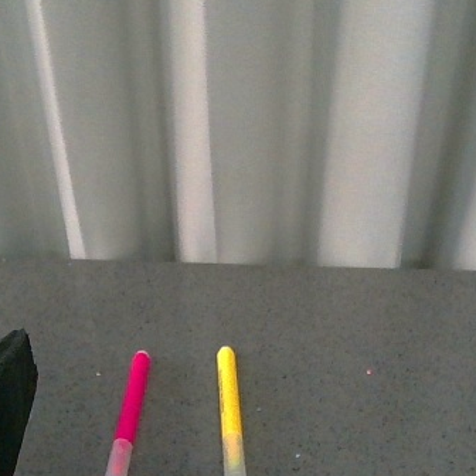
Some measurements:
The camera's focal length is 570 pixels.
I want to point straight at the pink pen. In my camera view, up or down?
Down.

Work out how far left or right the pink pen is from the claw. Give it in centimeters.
Left: 7.3cm.

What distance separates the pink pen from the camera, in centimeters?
~43.0cm.

